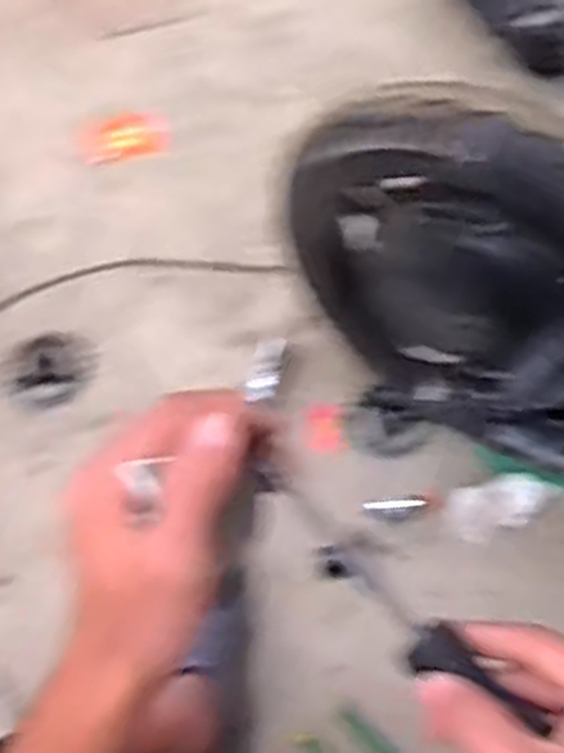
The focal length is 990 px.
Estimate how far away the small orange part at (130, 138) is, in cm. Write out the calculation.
Edges: (80, 147), (167, 127)
True span ≈ 10.2 cm
Span in pixels = √((167 - 80)² + (147 - 127)²) = 89 px
Distance from the camera = focal length · true span / span in pixels = 990 · 10.2 / 89 = 113.5 cm
